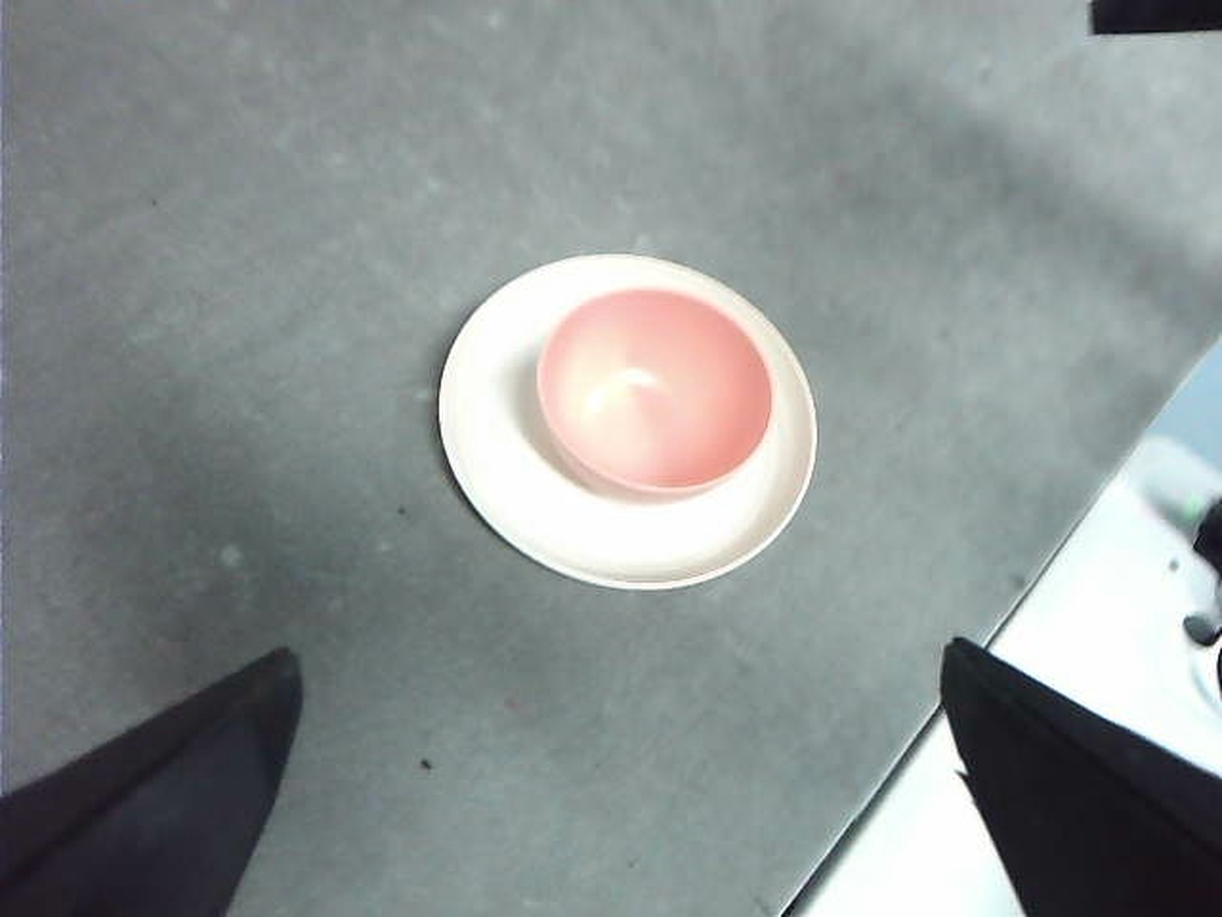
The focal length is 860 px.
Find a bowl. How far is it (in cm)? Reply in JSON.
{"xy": [655, 386], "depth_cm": 49.4}
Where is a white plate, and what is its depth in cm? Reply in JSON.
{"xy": [604, 539], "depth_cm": 43.9}
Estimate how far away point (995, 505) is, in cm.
49.5
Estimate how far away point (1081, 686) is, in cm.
44.8
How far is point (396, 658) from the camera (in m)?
0.403
